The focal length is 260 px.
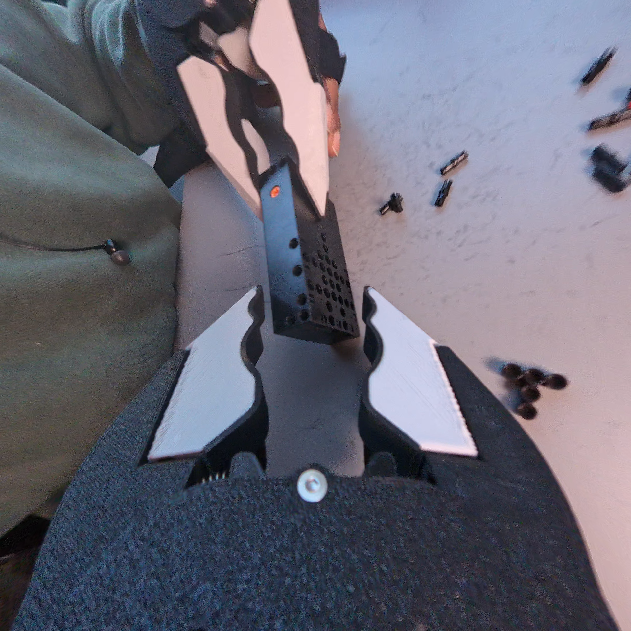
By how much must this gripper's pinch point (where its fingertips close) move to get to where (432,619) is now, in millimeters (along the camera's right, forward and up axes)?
(17, -115, -57)

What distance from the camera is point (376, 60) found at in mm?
214

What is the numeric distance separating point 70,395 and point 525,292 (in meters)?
0.300

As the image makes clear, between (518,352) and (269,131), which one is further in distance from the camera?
(269,131)

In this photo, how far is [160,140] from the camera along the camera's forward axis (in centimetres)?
33.0

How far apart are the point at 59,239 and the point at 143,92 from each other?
189 millimetres

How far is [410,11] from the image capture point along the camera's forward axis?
0.207 meters

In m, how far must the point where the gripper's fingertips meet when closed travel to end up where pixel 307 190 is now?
0.061

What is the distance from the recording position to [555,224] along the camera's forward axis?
13.5 centimetres

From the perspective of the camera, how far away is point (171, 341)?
0.259m

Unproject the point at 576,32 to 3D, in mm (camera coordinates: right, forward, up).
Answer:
(146, 148, 158)

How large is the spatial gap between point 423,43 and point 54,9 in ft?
1.131

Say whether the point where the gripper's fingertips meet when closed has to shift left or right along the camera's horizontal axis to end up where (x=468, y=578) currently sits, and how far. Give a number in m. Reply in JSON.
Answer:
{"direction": "right", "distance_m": 0.024}

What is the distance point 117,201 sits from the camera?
23.7cm

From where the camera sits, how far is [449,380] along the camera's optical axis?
80 millimetres

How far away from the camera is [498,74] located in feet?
0.539

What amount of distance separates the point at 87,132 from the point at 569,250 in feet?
1.250

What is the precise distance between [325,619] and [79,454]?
0.852ft

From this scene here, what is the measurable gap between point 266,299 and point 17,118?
0.234 meters

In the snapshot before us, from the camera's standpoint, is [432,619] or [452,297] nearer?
[432,619]

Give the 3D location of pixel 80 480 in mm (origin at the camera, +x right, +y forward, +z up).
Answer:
(-50, 56, -35)

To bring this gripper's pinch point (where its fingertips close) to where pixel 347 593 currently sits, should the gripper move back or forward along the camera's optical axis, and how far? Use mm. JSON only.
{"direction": "back", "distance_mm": 113}

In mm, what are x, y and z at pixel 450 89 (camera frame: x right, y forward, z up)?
(90, 178, 152)

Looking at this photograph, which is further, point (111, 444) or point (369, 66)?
point (369, 66)

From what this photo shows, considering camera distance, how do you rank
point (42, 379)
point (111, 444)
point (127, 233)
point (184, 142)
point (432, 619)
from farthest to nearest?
point (184, 142) > point (127, 233) > point (42, 379) > point (111, 444) > point (432, 619)

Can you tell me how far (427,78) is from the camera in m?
0.188

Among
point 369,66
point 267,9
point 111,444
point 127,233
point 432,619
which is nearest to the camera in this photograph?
point 432,619
